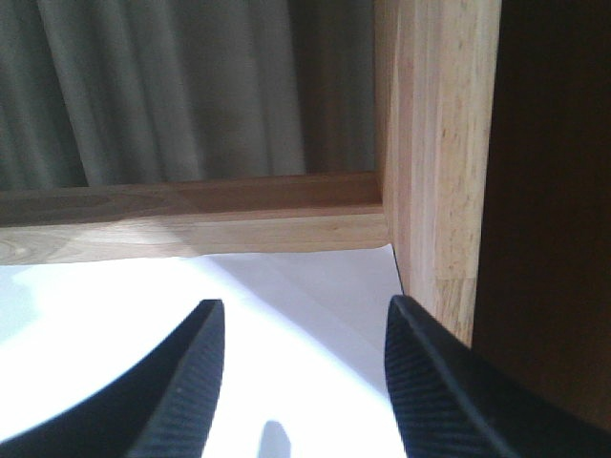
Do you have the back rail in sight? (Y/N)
Y.
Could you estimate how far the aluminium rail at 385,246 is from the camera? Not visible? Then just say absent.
absent
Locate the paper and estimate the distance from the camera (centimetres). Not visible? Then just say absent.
125,316, 28.5 cm
